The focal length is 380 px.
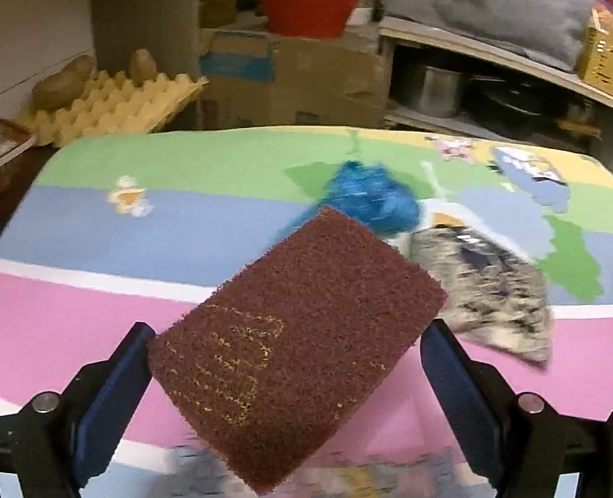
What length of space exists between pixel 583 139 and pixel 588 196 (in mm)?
626

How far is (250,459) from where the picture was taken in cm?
8.6

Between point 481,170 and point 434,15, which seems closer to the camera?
point 481,170

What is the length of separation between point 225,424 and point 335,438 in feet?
0.309

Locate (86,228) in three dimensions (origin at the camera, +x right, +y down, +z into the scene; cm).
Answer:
(-16.9, -1.4, 25.7)

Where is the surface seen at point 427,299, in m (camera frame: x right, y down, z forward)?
(0.038, 0.016, 0.113)

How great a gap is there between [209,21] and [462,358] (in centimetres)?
81.0

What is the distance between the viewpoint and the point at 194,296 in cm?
22.2

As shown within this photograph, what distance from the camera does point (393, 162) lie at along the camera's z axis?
0.346 m

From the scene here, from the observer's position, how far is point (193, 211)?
281 mm

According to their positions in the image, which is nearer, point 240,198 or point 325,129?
point 240,198

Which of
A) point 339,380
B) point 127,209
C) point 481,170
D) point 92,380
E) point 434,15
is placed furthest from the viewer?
point 434,15

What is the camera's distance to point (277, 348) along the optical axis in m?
0.103

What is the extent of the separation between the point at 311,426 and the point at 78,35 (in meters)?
0.842

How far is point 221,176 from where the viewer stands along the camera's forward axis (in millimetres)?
314

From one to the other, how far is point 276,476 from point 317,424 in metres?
0.018

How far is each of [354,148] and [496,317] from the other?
216 mm

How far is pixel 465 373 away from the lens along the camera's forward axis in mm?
87

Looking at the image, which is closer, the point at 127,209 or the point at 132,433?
the point at 132,433

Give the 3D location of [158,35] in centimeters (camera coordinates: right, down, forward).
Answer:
(-28.5, -41.3, 61.1)

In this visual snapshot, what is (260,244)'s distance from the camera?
260 mm

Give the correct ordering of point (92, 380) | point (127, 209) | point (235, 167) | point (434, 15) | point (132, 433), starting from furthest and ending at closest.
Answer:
point (434, 15) → point (235, 167) → point (127, 209) → point (132, 433) → point (92, 380)

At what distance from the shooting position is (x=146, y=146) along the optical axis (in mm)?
346
